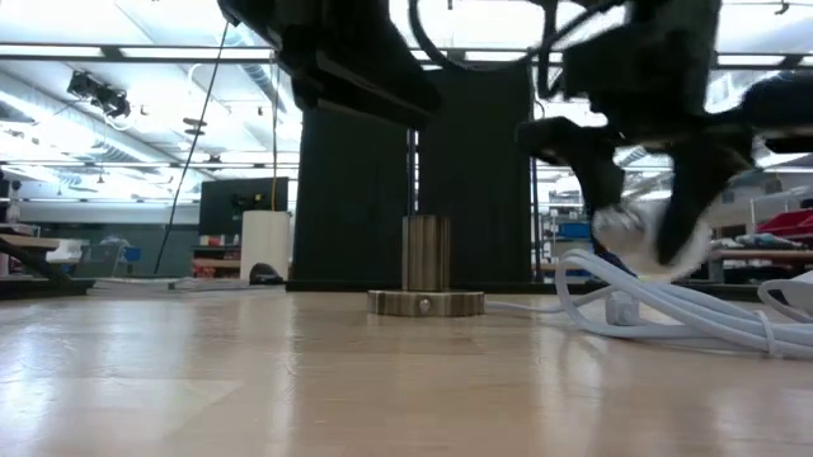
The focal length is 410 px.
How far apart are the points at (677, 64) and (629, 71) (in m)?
0.022
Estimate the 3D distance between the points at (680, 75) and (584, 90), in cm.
5.7
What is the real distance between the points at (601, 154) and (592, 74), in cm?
8.3
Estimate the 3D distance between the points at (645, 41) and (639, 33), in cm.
0.6
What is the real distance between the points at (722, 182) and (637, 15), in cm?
11.9
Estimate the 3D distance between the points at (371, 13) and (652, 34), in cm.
14.4
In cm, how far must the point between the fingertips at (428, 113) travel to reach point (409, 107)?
2.2
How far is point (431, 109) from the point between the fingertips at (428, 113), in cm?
2.3
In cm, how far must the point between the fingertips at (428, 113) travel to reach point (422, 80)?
3.1
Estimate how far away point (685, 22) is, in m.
0.199
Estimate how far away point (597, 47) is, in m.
0.224
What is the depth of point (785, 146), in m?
0.239
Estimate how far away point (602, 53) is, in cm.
22.2
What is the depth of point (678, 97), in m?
0.239
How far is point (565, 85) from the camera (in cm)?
24.2
